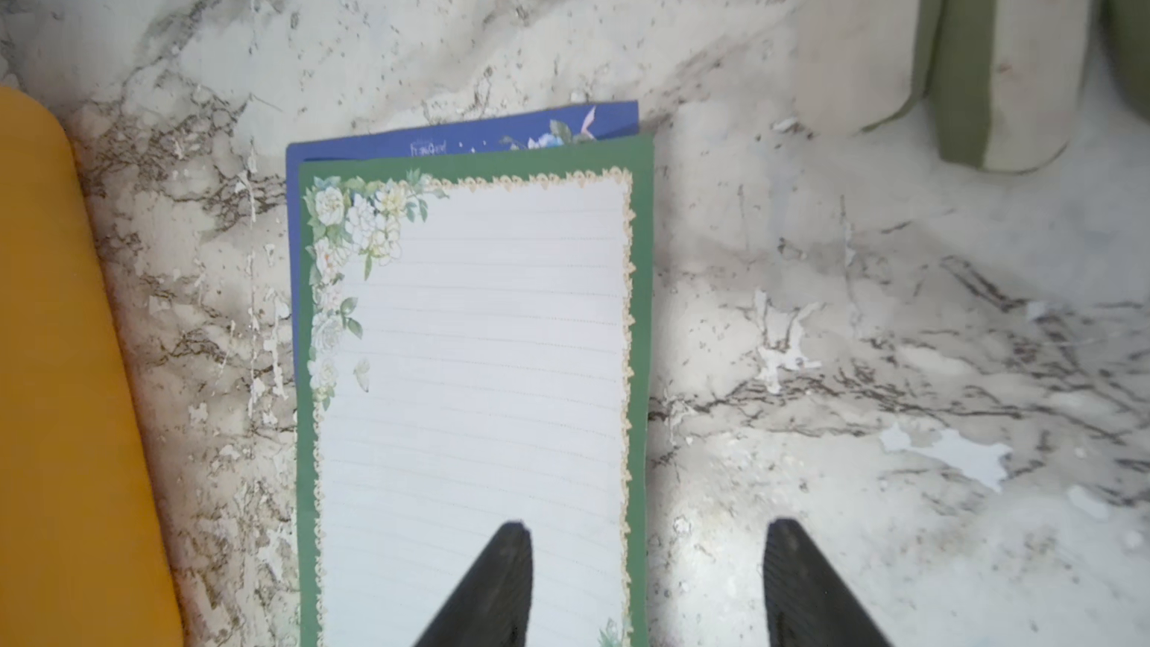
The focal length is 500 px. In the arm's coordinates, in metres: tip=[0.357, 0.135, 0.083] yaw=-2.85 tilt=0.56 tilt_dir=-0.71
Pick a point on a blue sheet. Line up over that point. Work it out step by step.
Blue sheet: pixel (457, 139)
Spot straight below the gripper: (711, 430)
Error right in the image ≈ -0.102 m
Error up in the image ≈ 0.098 m
Image right, in the arm's axes = (cos(yaw), sin(yaw)) = (cos(-2.85), sin(-2.85)) = (-0.958, -0.287)
Image up, in the arm's axes = (-sin(yaw), cos(yaw)) = (0.287, -0.958)
Move = error right · image right + error up · image up = -0.102 · (-0.958, -0.287) + 0.098 · (0.287, -0.958) = (0.126, -0.065) m
Target = tip + move = (0.357, 0.135) + (0.126, -0.065) = (0.483, 0.070) m
Length of the move = √(0.126² + (-0.065)²) = 0.142 m
Lined up to begin with (within 0.02 m)? 0.142 ≥ 0.02, so no
